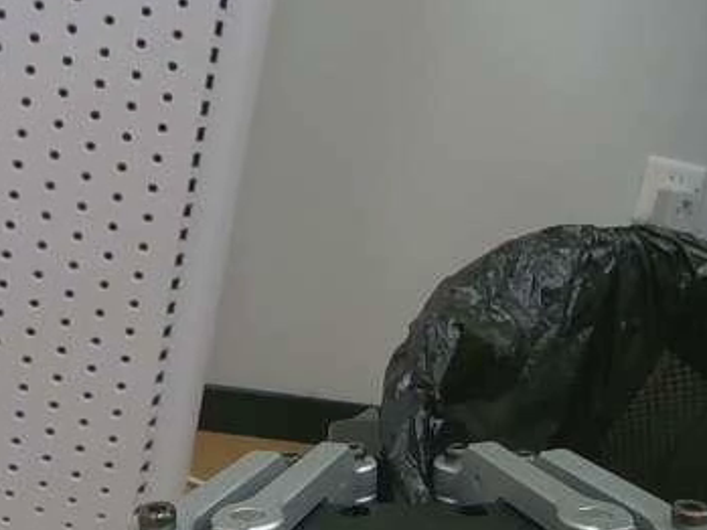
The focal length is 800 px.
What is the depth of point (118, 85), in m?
0.402
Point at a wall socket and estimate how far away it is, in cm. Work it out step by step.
Location: (669, 201)
Opposite edges: (641, 187), (701, 199)
Apparent size = √((701 − 641)² + (199 − 187)²) = 61 px
Physical size ≈ 7.4 cm
Distance from the camera = focal length × physical size / apparent size = 800 × 7.4 / 61 = 97.0 cm
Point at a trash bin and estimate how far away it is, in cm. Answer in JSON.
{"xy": [633, 346], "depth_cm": 29.2}
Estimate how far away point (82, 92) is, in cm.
40.0
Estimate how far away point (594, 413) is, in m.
0.294
